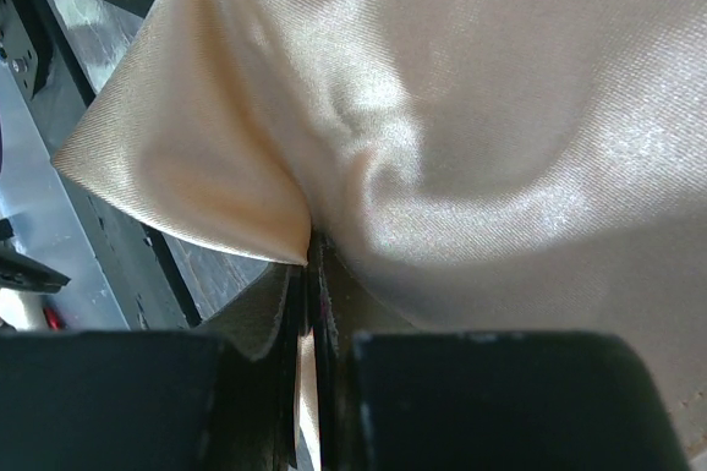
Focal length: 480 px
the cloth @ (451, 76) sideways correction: 3 centimeters right.
